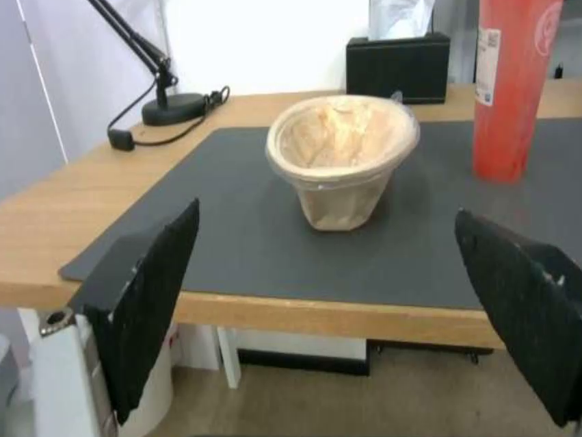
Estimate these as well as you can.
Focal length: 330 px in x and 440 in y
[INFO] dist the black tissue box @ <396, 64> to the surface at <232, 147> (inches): 13.4
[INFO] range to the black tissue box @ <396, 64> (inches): 25.0
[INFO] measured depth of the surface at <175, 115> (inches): 26.6
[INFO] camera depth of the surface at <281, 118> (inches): 14.4
